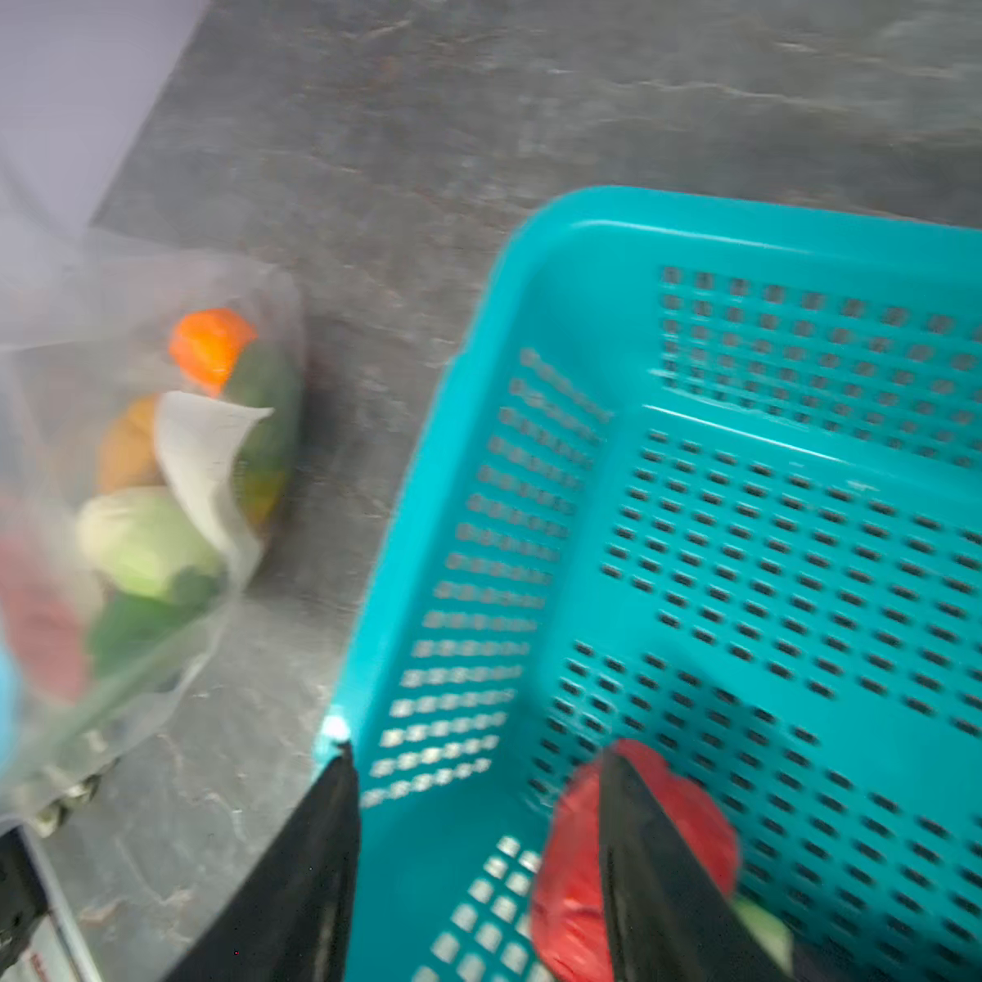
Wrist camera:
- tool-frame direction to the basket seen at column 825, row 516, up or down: down
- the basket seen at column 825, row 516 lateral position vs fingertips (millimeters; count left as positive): -149
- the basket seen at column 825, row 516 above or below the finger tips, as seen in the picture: above
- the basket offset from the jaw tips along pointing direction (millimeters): 137
